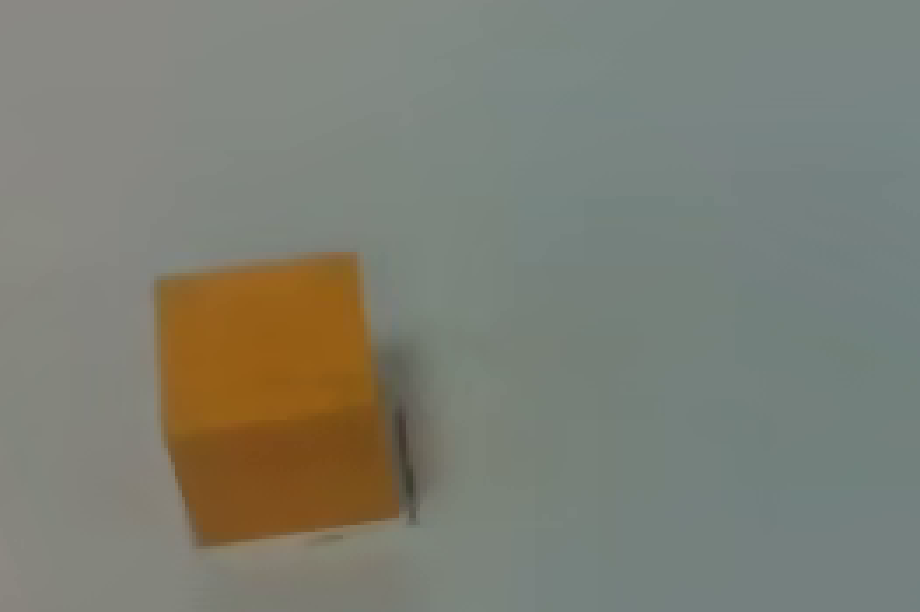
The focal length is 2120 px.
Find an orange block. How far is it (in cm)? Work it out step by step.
Location: (271, 417)
Edges: (249, 267), (293, 533)
Apparent span = sqrt((293 - 249)^2 + (533 - 267)^2) = 270 px
Physical span: about 5.5 cm
Depth = focal length * physical span / apparent span = 2120 * 5.5 / 270 = 43.2 cm
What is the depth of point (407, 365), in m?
0.471
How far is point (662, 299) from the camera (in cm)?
48.7
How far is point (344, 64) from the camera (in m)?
0.533
